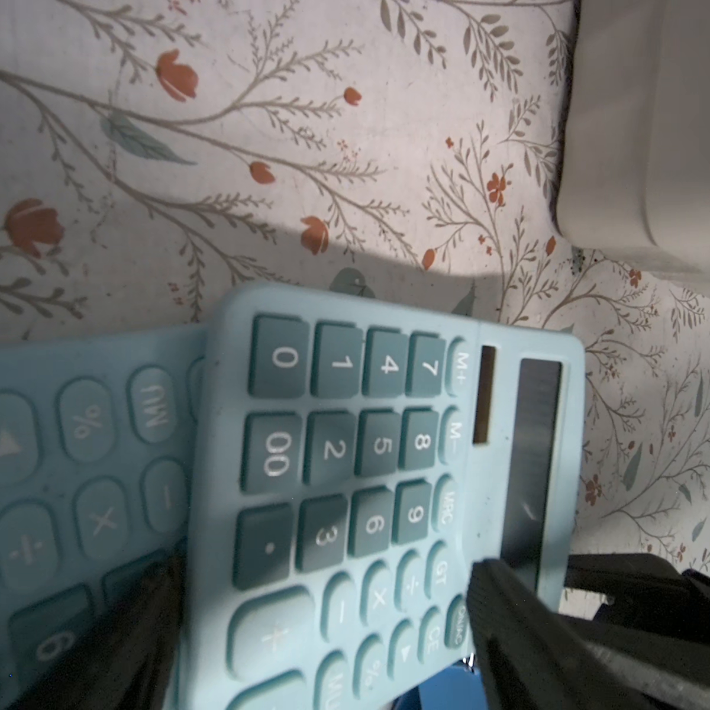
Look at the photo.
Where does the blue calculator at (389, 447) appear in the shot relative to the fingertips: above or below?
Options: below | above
above
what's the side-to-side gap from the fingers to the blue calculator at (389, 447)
1.9 centimetres to the right.
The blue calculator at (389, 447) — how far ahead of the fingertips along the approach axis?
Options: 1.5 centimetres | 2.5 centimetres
2.5 centimetres
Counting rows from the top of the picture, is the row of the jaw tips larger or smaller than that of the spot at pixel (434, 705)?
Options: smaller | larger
smaller
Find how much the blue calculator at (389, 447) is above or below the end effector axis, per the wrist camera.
1.7 centimetres up.
